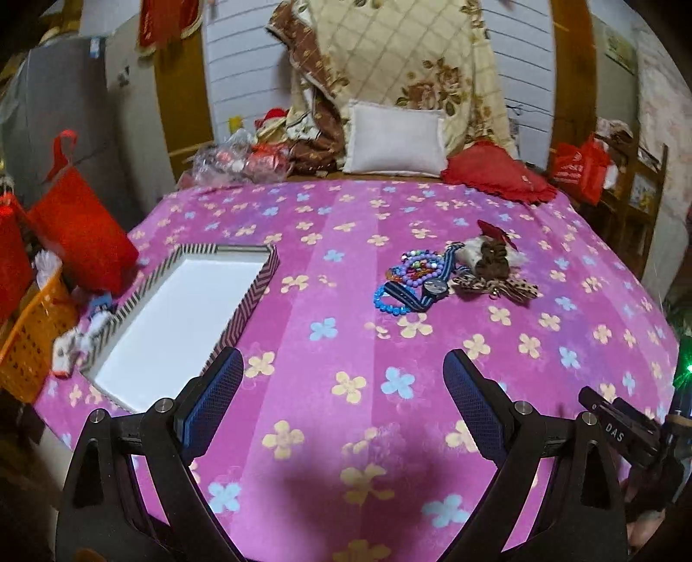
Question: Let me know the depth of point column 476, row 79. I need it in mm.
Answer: about 758 millimeters

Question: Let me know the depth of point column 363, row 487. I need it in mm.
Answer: about 188 millimeters

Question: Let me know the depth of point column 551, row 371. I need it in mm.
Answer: about 252 millimeters

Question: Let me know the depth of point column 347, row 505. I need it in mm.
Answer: about 174 millimeters

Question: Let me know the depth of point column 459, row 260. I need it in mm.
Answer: about 430 millimeters

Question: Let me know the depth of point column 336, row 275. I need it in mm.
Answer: about 427 millimeters

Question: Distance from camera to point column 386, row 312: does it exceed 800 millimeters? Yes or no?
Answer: no

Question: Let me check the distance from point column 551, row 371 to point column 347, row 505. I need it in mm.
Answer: about 289 millimeters

